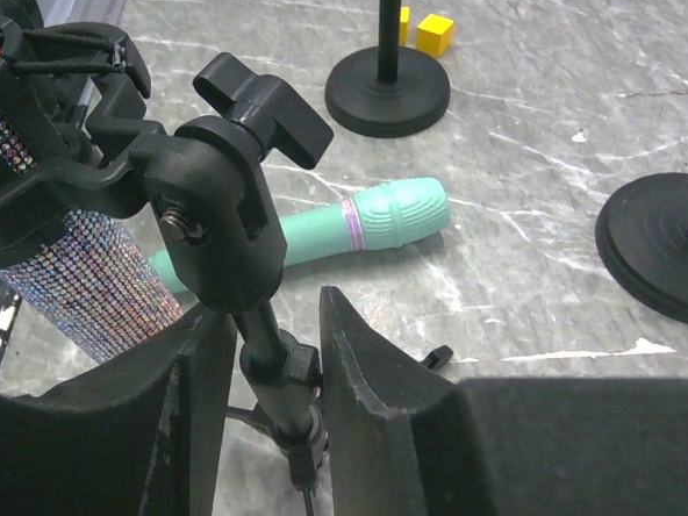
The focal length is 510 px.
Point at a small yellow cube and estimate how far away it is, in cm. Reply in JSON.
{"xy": [435, 30], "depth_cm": 46.2}
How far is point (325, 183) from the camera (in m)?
0.403
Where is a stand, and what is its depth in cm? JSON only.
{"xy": [386, 97], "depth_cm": 43.0}
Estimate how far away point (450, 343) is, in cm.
31.7
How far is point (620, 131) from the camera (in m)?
0.402
